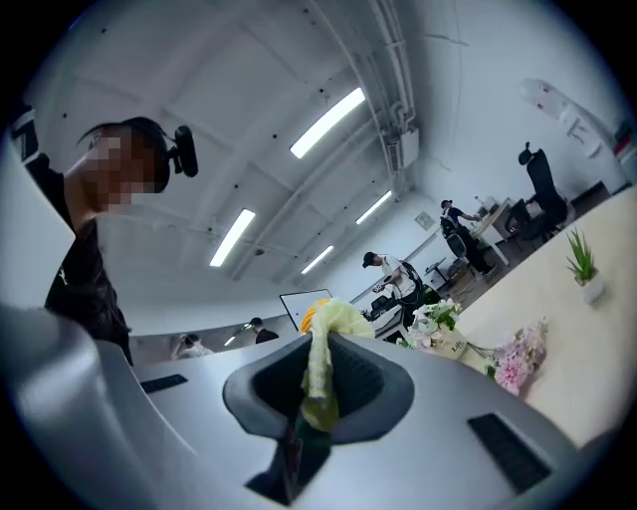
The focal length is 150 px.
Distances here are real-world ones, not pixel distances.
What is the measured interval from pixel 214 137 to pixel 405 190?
18.049ft

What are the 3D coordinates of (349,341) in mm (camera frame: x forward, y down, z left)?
(90, 54, -18)

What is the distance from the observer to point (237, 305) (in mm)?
3604

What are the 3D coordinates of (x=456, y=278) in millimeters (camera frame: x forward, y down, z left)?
(3403, 593, -3823)

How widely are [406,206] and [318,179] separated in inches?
132.66

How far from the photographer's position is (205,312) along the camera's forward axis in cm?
280.6

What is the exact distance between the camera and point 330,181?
322.7 cm

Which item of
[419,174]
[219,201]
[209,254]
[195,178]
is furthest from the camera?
[419,174]

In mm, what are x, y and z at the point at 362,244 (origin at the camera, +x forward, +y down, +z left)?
(5053, -446, -1415)

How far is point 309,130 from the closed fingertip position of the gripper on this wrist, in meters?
2.15

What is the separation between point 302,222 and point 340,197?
1231 mm

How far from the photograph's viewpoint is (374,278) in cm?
463.8

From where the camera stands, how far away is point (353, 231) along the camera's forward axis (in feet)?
16.74

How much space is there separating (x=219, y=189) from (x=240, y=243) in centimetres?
133.6

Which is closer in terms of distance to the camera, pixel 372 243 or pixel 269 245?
pixel 269 245

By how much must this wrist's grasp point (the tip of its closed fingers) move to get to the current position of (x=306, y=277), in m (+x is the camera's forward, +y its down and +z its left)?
(5.720, 0.729, 0.606)

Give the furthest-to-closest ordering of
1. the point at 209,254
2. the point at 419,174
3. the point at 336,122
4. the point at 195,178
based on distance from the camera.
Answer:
the point at 419,174
the point at 209,254
the point at 195,178
the point at 336,122

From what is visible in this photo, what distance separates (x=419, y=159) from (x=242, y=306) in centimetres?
628.4

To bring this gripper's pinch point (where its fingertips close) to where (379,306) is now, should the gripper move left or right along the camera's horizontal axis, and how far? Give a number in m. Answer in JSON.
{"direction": "right", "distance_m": 1.126}

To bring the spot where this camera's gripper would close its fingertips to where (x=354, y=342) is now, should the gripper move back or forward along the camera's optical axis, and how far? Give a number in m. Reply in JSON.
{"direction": "back", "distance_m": 0.020}

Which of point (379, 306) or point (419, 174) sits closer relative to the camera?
point (379, 306)

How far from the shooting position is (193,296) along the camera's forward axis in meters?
2.78

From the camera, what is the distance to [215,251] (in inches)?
87.08

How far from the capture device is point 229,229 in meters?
2.07

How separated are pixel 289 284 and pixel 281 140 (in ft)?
15.62

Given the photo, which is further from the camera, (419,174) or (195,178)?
(419,174)

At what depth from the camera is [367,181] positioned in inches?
149.75
